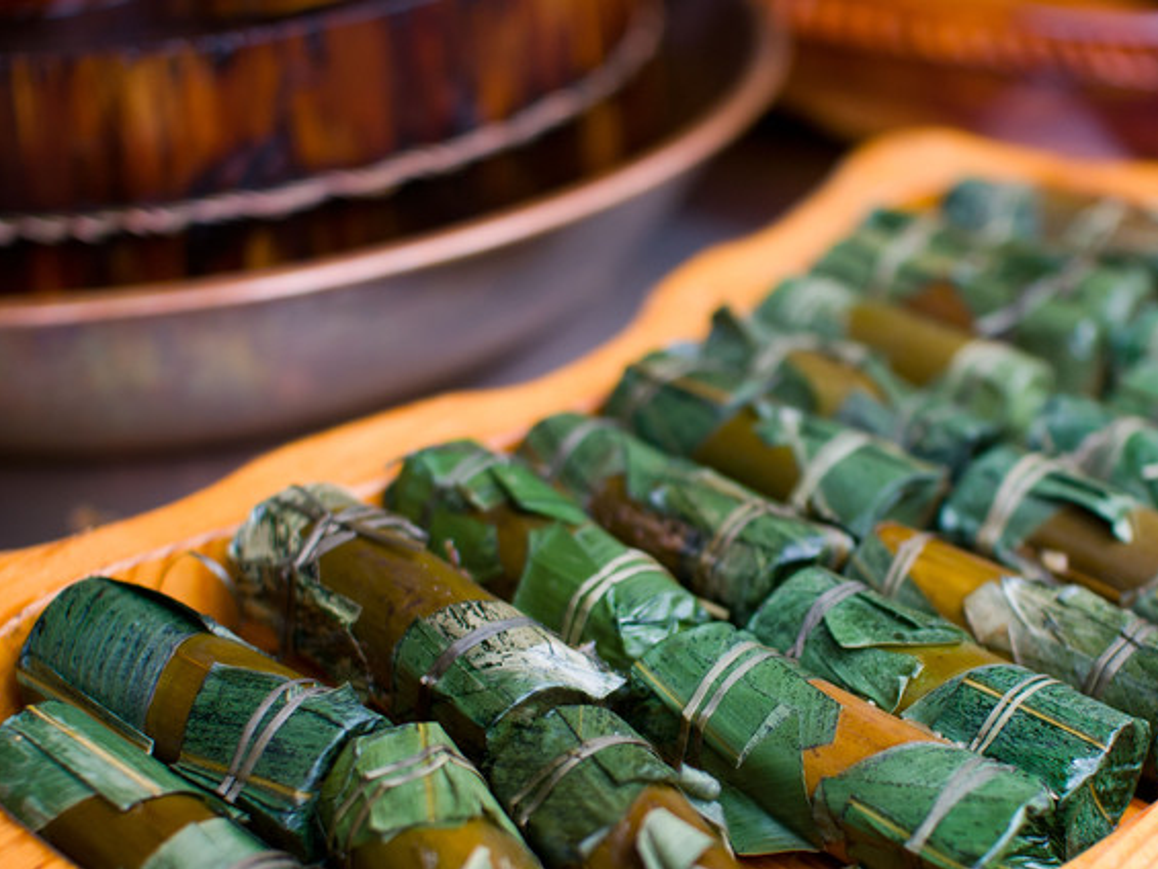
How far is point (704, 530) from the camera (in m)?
0.815
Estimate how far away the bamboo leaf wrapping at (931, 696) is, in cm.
72.3
